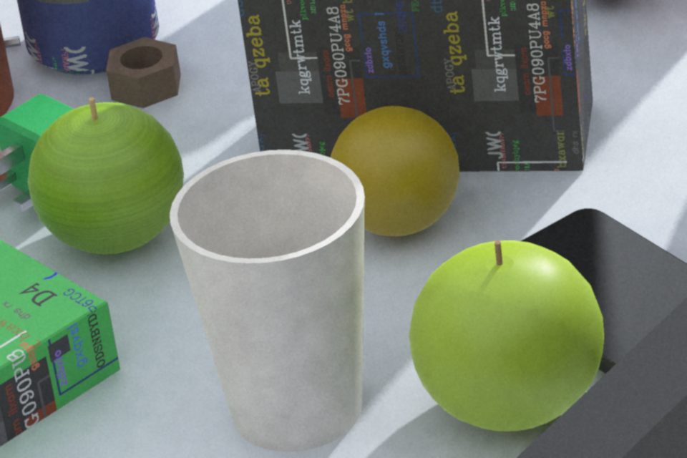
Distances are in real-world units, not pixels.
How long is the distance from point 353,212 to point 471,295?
5.6 cm

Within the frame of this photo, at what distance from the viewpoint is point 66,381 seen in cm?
125.3

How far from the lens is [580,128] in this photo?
1343 mm

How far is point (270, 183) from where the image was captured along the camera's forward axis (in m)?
1.22

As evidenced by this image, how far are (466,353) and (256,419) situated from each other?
0.10 metres

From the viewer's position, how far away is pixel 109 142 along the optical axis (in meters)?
1.31

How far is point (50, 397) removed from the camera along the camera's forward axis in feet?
4.10

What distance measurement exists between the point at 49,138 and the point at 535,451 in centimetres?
67.3

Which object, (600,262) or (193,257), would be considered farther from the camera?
(600,262)

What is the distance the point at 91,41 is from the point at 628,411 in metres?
0.80

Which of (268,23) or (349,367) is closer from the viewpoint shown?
(349,367)

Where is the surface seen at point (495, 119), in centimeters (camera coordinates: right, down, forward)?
(6.7, -4.8, 134.7)

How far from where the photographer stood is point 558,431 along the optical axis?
679mm

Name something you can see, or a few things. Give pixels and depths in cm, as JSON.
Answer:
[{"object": "ball", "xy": [400, 168], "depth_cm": 129.4}]

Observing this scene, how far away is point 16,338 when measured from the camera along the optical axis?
123.8 centimetres

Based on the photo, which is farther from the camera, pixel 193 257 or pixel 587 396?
pixel 193 257

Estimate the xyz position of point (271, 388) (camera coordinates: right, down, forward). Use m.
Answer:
(-0.028, 0.063, 1.195)

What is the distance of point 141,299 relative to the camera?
4.309ft
